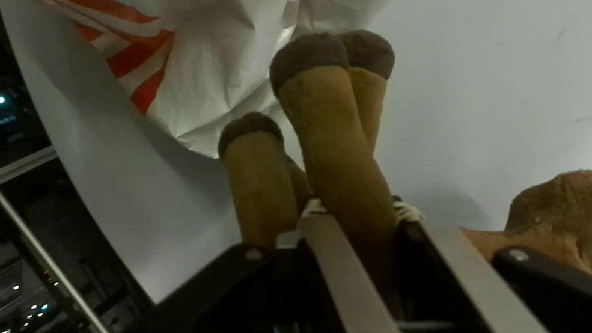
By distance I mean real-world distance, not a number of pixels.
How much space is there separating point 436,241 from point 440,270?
0.51 inches

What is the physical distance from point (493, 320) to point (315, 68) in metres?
0.096

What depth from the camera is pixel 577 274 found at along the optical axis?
118mm

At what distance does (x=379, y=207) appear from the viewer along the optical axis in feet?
0.481

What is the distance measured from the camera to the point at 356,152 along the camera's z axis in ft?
0.485

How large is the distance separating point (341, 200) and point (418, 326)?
58 mm

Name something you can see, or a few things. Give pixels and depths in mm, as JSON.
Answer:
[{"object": "moose", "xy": [333, 143], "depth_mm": 148}]

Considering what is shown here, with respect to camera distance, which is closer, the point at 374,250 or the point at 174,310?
the point at 174,310

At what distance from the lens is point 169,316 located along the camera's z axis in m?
0.090

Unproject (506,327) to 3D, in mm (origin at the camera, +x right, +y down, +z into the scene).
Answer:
(40, 31, 86)

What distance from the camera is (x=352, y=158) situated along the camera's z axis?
14.7 centimetres

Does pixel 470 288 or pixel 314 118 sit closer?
pixel 470 288

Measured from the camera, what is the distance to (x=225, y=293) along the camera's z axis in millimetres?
99

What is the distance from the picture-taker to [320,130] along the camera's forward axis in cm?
15.0

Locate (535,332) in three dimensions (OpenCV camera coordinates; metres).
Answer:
(0.044, 0.031, 0.083)

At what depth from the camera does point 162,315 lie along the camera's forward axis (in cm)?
9.0
